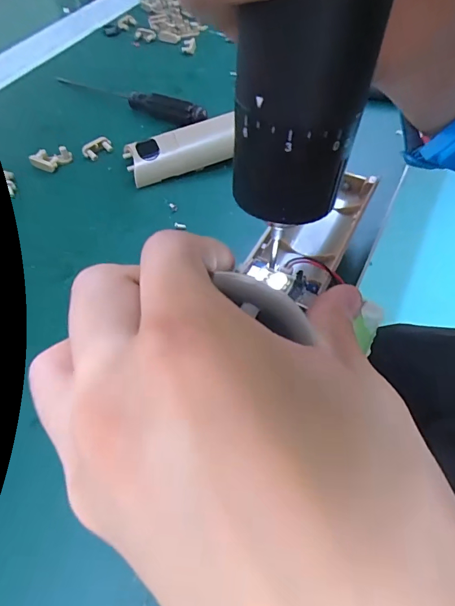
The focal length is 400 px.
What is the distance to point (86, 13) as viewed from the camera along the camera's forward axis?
15.15 inches

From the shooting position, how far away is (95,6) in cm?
38.6

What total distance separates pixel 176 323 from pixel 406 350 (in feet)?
0.905

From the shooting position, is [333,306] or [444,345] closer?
[333,306]

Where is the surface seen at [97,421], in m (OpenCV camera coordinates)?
(-0.027, 0.025, 0.082)

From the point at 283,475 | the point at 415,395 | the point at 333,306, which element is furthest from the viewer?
the point at 415,395

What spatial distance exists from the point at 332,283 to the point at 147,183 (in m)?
0.135

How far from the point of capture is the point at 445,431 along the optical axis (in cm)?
26.2

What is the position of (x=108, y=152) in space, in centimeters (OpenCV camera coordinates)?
(-7.7, -9.7, 25.7)

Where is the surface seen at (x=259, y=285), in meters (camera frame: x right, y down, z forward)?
(0.010, -0.006, 0.130)

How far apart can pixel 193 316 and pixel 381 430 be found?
0.045 metres

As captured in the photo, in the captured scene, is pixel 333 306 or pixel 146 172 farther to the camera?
pixel 146 172

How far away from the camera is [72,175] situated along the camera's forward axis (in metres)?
0.247

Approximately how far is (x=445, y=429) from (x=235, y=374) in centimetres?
24.5

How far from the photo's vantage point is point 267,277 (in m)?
0.147

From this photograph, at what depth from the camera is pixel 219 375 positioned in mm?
76

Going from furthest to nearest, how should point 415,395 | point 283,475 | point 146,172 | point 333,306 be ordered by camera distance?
point 415,395 → point 146,172 → point 333,306 → point 283,475

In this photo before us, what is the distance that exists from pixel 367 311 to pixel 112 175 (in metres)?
0.171

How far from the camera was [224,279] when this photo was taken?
0.130 m

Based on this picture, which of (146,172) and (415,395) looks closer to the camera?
(146,172)

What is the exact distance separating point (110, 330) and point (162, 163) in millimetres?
164

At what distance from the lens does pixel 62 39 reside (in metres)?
0.356

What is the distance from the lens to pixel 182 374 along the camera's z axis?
0.075m
